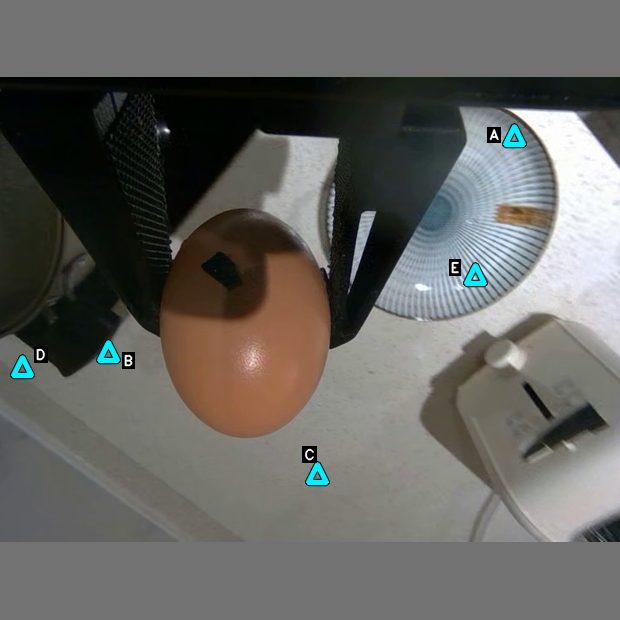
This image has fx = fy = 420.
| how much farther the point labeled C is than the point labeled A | 179 mm |
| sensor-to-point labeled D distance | 465 mm |
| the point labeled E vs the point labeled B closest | the point labeled E |
